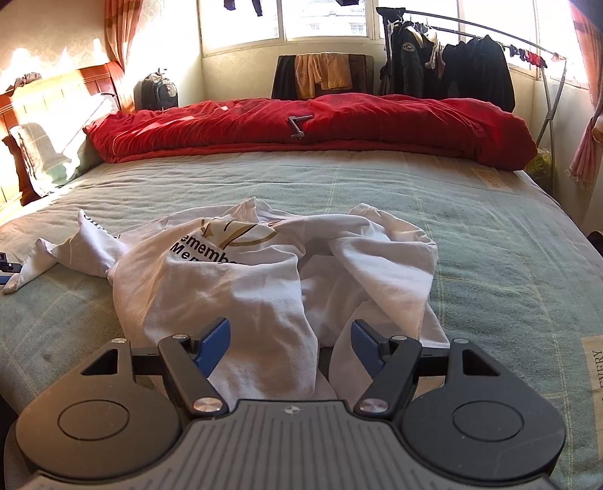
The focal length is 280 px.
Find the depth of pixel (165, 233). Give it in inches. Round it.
It's 11 inches away.
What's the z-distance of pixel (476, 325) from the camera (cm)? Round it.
Depth: 24 centimeters.
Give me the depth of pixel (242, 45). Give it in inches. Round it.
Roughly 79 inches from the viewpoint.
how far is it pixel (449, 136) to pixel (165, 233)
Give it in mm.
Straight line: 762 millimeters.
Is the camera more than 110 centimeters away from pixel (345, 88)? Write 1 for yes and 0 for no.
1
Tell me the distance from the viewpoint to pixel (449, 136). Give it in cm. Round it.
65 centimeters, roughly.
